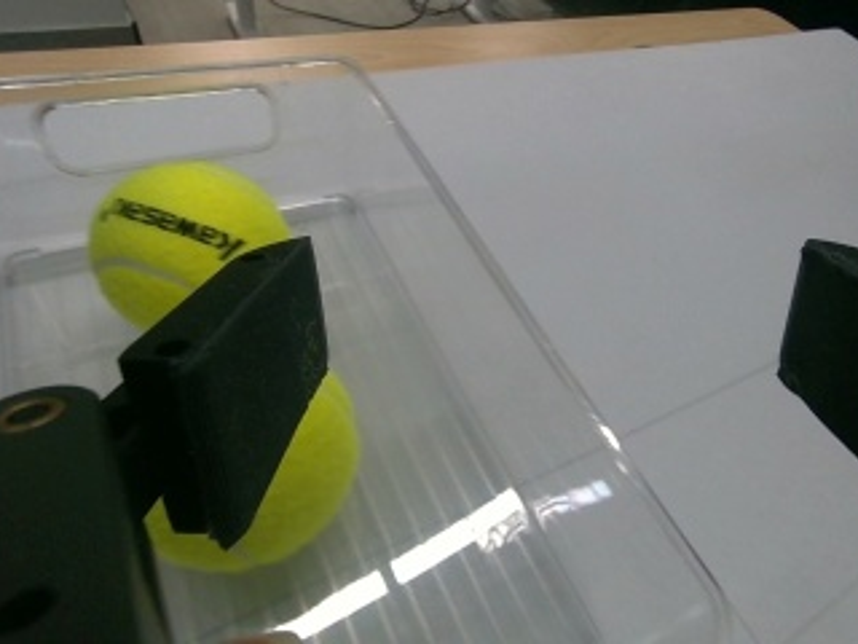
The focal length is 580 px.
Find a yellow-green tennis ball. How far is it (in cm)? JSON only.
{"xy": [189, 213], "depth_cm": 19.5}
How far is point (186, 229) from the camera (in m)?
0.19
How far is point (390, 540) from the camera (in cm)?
19.8
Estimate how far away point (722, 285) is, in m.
0.32
